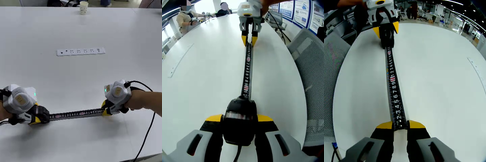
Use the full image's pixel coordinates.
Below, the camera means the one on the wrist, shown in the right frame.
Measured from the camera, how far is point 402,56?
211 mm

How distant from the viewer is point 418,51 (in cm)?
22.2

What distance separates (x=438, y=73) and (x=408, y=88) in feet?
0.311

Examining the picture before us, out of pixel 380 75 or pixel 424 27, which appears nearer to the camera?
pixel 380 75

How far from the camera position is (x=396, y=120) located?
0.337ft

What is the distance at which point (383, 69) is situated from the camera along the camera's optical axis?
0.186m

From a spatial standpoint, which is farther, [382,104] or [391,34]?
[391,34]

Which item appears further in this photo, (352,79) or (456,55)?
(456,55)

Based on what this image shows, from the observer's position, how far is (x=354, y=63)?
0.201 metres

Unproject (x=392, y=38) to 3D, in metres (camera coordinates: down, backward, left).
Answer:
(-0.144, -0.211, 0.039)

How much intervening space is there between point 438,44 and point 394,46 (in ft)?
0.610

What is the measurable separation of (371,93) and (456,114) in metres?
0.216

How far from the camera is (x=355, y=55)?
22.3 centimetres

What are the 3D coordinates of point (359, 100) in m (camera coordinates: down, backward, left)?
(0.047, -0.144, 0.110)

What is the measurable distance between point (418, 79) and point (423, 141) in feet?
0.457

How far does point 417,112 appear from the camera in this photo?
5.41 inches

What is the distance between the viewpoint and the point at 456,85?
0.549 feet

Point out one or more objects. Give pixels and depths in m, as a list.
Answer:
- blade (394, 91): 0.131 m
- case (386, 35): 0.200 m
